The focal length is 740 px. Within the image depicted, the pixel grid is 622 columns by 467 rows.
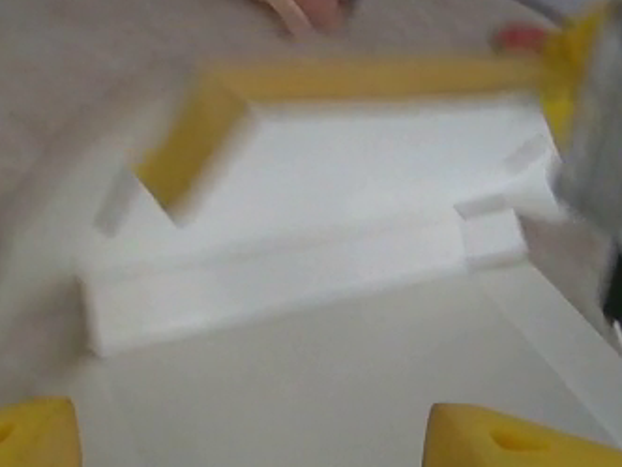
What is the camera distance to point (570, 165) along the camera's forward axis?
0.486 feet

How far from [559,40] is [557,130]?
0.029 m

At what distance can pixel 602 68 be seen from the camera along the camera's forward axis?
13.9 centimetres

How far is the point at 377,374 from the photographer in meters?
0.311

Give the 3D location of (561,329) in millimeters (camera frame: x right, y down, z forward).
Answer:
(118, 45, 367)

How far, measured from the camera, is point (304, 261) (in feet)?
1.081

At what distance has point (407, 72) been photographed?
0.189 m

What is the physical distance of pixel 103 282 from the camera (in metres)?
0.279

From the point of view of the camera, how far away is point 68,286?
0.910ft

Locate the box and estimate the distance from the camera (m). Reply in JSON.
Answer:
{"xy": [296, 334], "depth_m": 0.313}

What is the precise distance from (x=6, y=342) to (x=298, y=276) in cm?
12.4

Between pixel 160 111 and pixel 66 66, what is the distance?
26.7 centimetres

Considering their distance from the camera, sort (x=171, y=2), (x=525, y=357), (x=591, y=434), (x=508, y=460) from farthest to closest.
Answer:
(x=171, y=2) > (x=525, y=357) > (x=591, y=434) > (x=508, y=460)

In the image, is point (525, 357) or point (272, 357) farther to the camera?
point (525, 357)

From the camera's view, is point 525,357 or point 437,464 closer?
point 437,464

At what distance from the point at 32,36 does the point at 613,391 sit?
14.20 inches

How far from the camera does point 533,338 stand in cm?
35.6

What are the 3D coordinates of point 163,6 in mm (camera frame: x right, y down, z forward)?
(-102, -157, 493)
